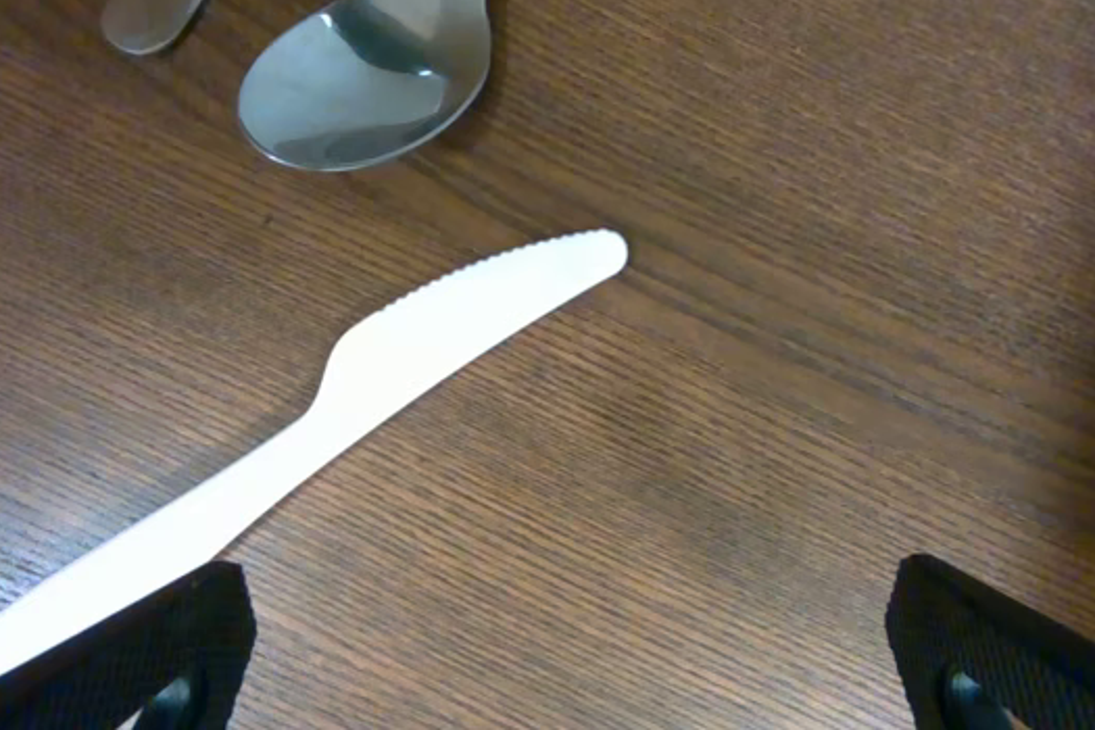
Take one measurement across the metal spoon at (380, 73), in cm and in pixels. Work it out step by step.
Real size ≈ 6.0 cm
Edges: (242, 124), (489, 34)
Apparent size = √((489 - 242)² + (124 - 34)²) = 263 px
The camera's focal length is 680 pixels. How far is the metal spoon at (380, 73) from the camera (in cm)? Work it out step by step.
Distance = focal length · real size / apparent size = 680 · 6.0 / 263 = 15.5 cm
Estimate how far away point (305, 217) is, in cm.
16.5
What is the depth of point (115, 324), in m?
0.16
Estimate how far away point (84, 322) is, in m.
0.16
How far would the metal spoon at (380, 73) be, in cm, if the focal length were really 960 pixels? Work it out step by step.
Distance = focal length · real size / apparent size = 960 · 6.0 / 263 = 21.9 cm
